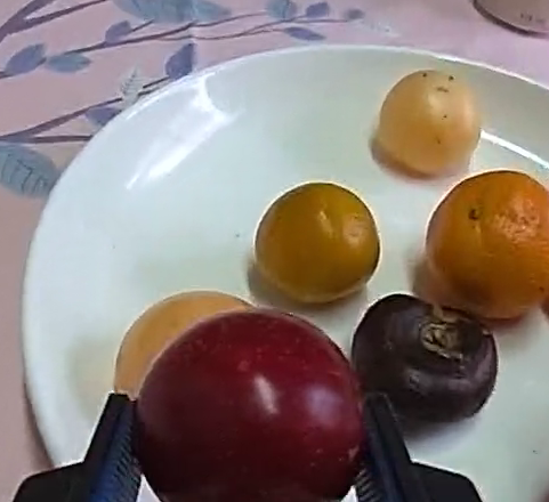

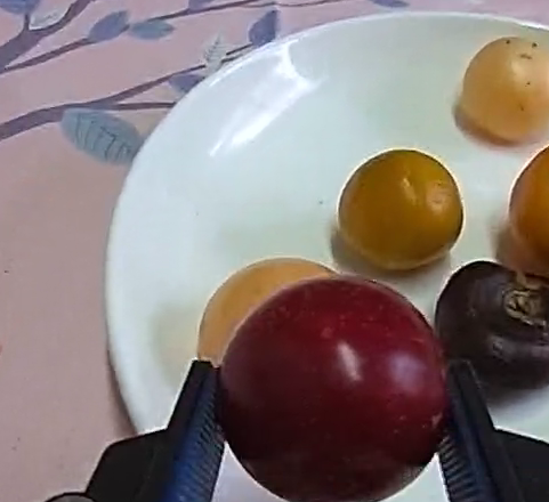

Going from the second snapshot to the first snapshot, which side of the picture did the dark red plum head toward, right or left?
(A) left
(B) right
A
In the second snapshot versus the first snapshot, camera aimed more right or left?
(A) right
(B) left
B
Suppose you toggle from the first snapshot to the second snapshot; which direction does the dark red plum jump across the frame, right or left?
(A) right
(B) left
A
